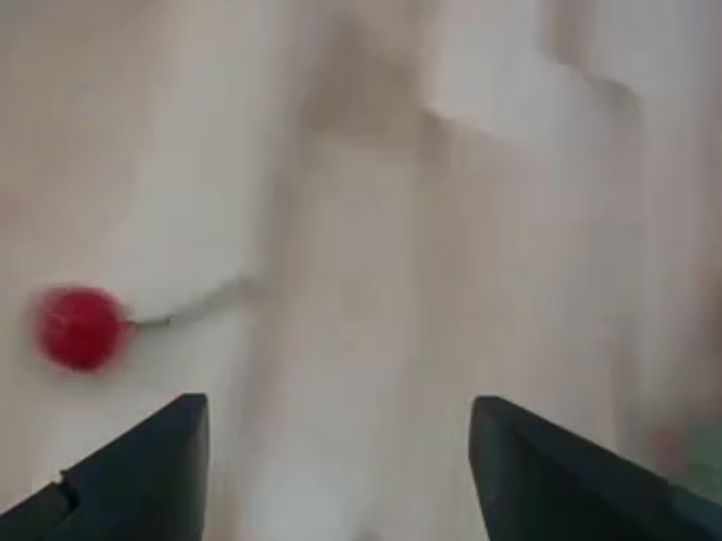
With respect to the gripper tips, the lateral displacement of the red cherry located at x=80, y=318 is 0.06 m left.
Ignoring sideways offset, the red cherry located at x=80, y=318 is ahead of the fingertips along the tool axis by 0.07 m.
